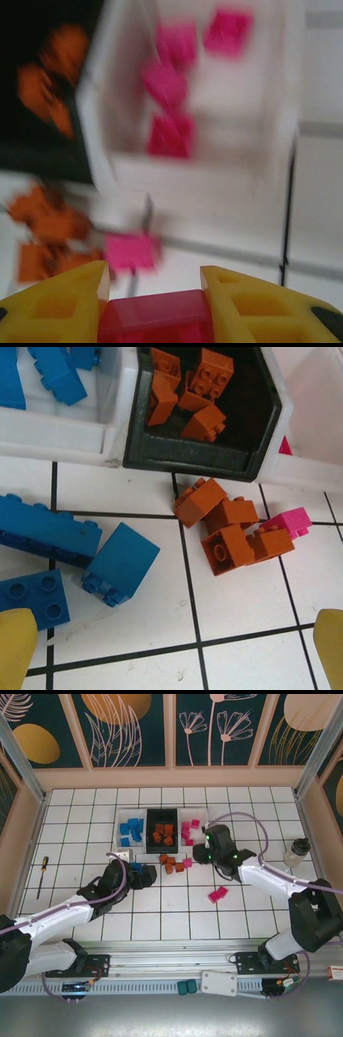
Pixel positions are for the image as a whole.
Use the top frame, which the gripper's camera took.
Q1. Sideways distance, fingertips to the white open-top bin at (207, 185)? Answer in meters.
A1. 0.033 m to the right

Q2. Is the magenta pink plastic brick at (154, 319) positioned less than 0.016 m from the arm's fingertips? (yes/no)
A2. No

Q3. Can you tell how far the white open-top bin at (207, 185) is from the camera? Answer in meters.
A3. About 0.176 m

